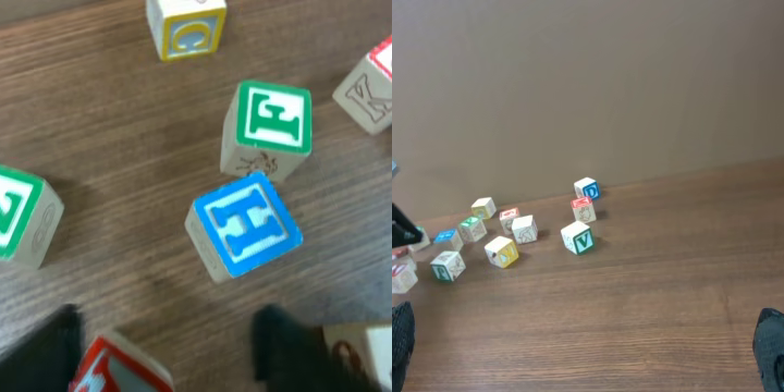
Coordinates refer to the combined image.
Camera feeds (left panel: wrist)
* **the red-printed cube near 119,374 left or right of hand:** left
